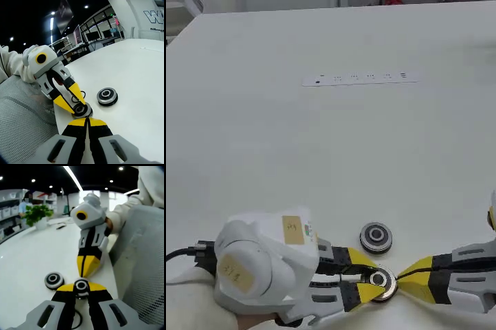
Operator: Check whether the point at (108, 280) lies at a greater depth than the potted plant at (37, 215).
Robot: No
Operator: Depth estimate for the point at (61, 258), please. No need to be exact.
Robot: 226 mm
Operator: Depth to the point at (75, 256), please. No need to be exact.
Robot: 233 mm
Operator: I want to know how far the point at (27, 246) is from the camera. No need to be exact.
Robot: 333 mm
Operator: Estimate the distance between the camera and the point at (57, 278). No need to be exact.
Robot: 133 mm
